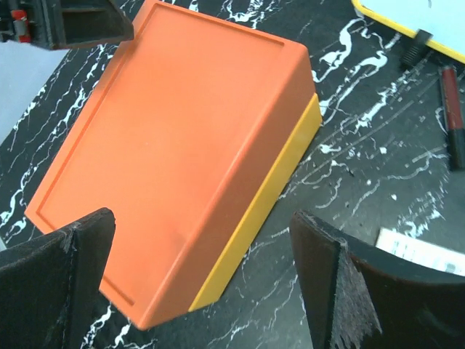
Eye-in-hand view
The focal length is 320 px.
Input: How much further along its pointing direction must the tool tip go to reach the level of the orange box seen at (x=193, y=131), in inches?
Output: 3.9 in or so.
